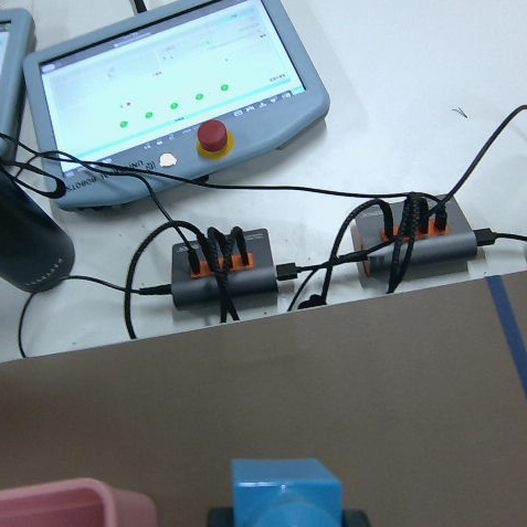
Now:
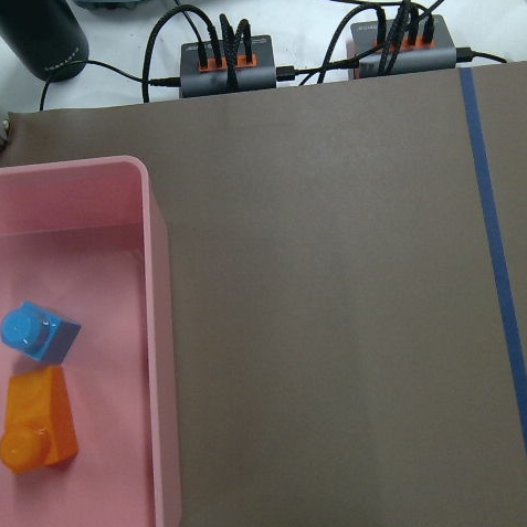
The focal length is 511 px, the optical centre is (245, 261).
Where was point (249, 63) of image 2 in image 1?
[245, 265]
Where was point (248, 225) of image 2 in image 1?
hidden
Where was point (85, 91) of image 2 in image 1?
[71, 300]
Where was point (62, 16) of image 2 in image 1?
[41, 234]
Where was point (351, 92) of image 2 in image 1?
[364, 314]
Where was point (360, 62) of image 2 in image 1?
[369, 256]
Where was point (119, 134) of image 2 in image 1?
[97, 383]
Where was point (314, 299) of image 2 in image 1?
out of view
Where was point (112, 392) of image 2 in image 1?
out of view
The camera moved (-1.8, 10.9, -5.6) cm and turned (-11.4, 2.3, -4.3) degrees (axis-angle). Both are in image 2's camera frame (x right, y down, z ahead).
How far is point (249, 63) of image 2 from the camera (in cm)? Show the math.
In image 1: (245, 265)
Lens distortion: small
Corrected for the turn = (245, 265) rotated by (11.4, -2.3, 4.3) degrees = (228, 161)
Disparity in y = 161 - 63 = 98 px
Pixels from centre = 161 - 261 = -100 px
Depth = (focal length × move down - pixels from centre × move ahead) / disparity = (511 × 10.9 - (-100) × (-5.6)) / 98 = (5569.9 - 560) / 98 = 5009.9 / 98 = 51.1 cm
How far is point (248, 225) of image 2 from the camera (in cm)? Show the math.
In image 1: hidden, so can't triangulate
Estimated depth ≈ 39.5 cm
